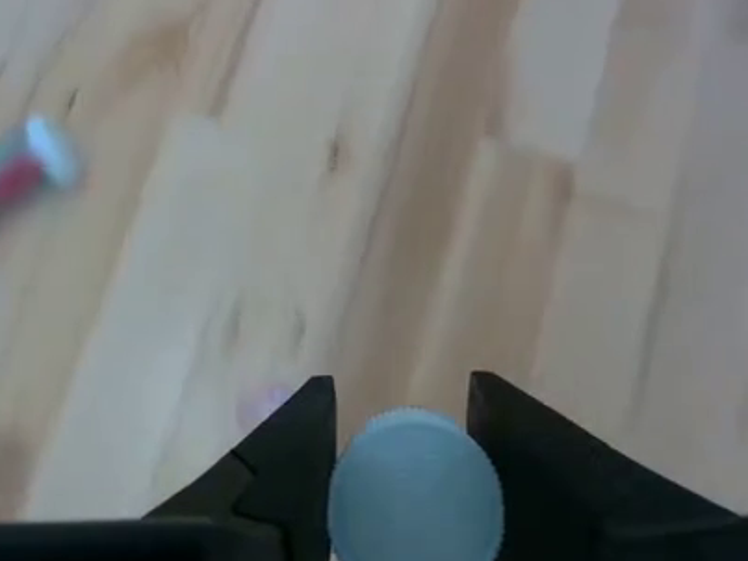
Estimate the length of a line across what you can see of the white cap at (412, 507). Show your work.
Physical size ≈ 2.3 cm
Endpoints: (329, 507), (502, 507)
Size in pixels = 502 − 329 = 173 px
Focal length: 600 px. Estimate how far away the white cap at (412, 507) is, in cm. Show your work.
Distance from the camera = focal length × physical size ÷ size in pixels = 600 × 2.3 ÷ 173 = 8.0 cm
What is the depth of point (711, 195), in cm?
25.8
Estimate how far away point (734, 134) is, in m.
0.263
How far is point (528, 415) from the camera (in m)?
0.086
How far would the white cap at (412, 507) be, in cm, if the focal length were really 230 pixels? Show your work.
Distance from the camera = focal length × physical size ÷ size in pixels = 230 × 2.3 ÷ 173 = 3.1 cm
